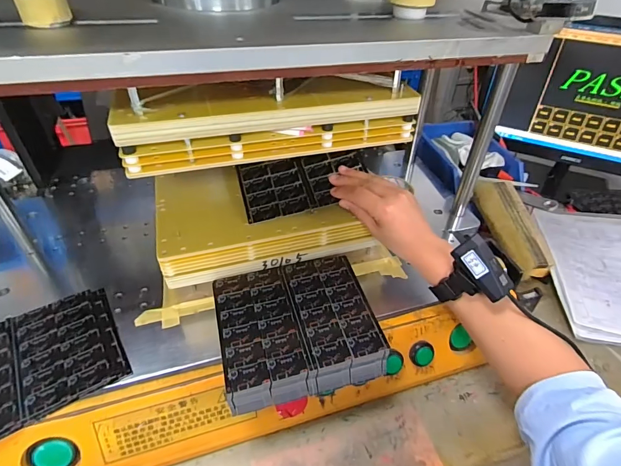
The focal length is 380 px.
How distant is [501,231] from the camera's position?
23.90 inches

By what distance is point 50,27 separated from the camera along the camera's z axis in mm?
316

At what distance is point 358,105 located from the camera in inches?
14.67

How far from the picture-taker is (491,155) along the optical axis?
72.3 cm

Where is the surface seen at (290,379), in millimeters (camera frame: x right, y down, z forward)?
(-19, 143, 367)

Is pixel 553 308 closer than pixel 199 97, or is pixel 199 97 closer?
pixel 199 97

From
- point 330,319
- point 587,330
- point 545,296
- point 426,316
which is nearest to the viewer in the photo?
point 330,319

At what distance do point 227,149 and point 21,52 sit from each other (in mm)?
168

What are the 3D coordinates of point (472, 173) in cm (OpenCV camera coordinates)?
(25.0, -9.1, 56.8)

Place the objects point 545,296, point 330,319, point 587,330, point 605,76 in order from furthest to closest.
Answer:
point 605,76, point 545,296, point 587,330, point 330,319

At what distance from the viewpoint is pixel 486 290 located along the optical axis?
0.38 metres

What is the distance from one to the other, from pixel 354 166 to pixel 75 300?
1.264ft

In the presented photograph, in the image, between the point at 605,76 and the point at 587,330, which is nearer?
the point at 587,330

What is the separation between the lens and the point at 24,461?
376 mm

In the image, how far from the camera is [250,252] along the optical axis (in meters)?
0.46

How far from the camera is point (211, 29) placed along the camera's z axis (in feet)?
1.33

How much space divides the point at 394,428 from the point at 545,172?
71.7cm

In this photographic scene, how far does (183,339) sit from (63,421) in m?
0.13

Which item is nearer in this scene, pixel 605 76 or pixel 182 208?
pixel 182 208

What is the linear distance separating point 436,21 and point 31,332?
0.56m

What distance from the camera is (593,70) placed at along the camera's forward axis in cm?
67.3

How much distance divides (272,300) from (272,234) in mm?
78

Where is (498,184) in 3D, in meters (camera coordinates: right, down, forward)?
(0.345, -0.089, 0.671)
